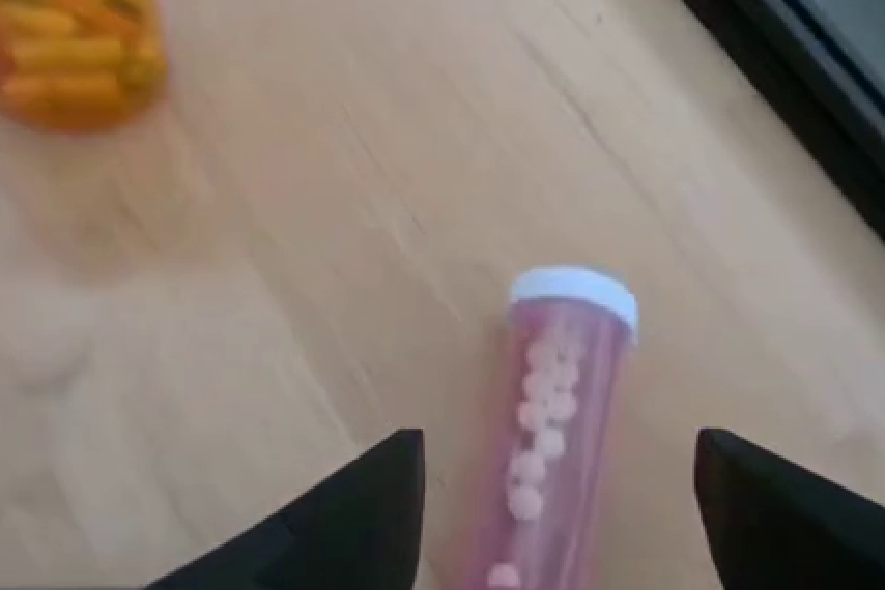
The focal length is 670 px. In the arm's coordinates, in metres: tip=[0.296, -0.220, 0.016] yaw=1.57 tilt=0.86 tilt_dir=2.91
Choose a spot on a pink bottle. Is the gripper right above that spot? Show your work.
Pink bottle: pixel (544, 470)
Going straight down, the gripper lands at: (513, 491)
Error right in the picture ~ 0.006 m
Error up in the picture ~ 0.005 m
Picture right, in the arm's axes = (cos(yaw), sin(yaw)) = (cos(1.57), sin(1.57)) = (0.001, 1.000)
Picture up, in the arm's axes = (-sin(yaw), cos(yaw)) = (-1.000, 0.001)
Move = error right * picture right + error up * picture up = 0.006 * (0.001, 1.000) + 0.005 * (-1.000, 0.001) = (-0.005, 0.006) m
Target = tip + move = (0.296, -0.220) + (-0.005, 0.006) = (0.291, -0.214) m
Length of the move = sqrt((-0.005)**2 + 0.006**2) = 0.008 m
Lined up (within 0.02 m)? 0.008 < 0.02, so yes
